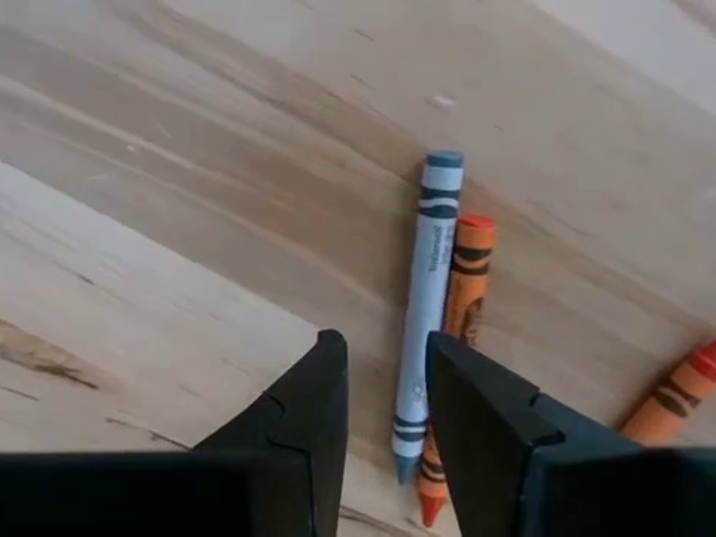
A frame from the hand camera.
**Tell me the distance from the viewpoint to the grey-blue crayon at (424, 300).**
0.116 m

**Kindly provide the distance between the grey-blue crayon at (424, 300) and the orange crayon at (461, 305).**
0.009 m

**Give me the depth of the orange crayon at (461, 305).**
0.116 m

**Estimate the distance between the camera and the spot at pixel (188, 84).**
0.109 m

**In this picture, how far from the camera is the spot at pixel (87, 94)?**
0.111 m

